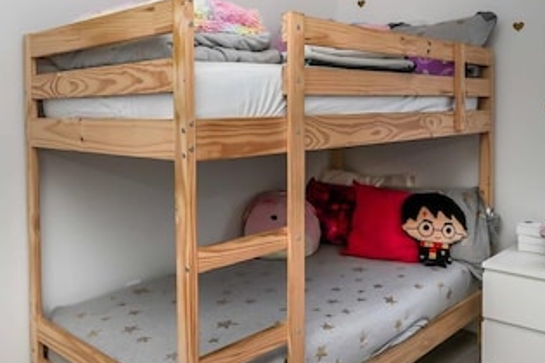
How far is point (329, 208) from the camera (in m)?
3.116
